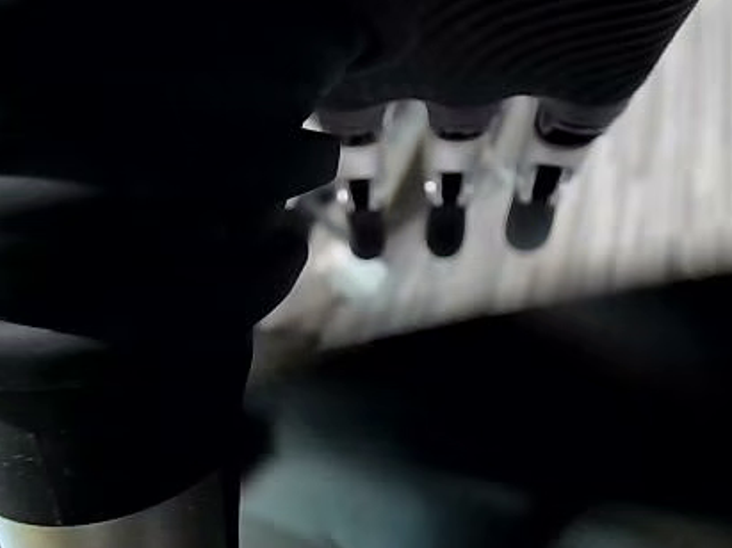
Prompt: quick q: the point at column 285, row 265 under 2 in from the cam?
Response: nope

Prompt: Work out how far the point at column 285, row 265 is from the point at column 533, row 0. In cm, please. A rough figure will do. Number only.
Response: 5

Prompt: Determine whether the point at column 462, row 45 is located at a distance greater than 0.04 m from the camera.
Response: yep

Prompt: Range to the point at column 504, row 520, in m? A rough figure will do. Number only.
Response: 0.13

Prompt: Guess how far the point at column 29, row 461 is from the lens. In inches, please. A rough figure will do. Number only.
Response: 3

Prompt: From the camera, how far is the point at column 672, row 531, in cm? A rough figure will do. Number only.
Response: 11

